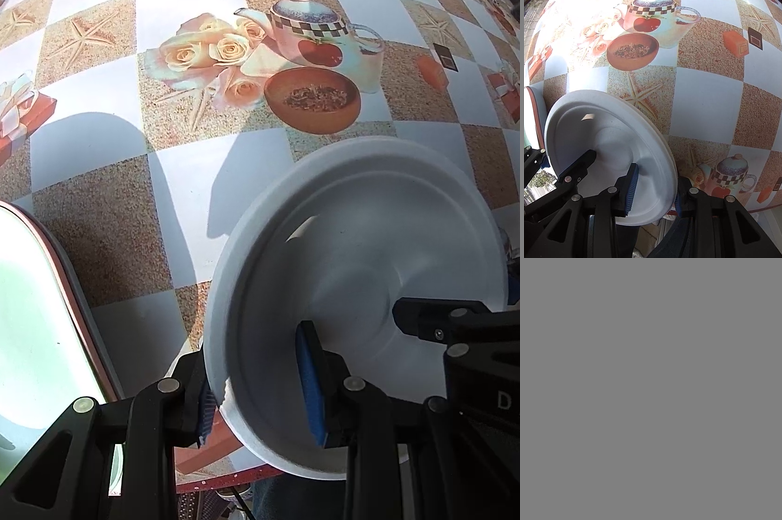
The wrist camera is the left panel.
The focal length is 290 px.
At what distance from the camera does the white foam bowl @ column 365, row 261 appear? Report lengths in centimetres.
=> 11.7 cm.
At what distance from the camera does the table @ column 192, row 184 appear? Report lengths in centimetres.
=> 12.2 cm.
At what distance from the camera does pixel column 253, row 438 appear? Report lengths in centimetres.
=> 8.8 cm.
